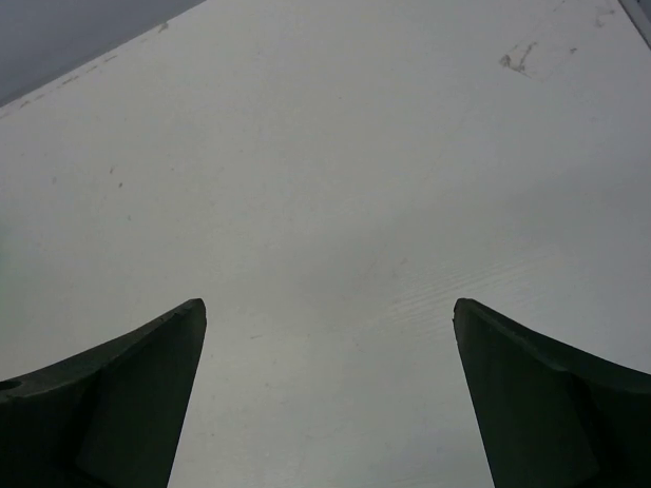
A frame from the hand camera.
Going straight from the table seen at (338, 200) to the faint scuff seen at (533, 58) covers 21.7 cm.
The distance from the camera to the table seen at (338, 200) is 38.7 cm.
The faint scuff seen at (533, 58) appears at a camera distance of 36.7 cm.
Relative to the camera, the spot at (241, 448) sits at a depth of 35.0 cm.
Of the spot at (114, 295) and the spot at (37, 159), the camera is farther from the spot at (37, 159).
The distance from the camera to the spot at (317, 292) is 36.9 cm.
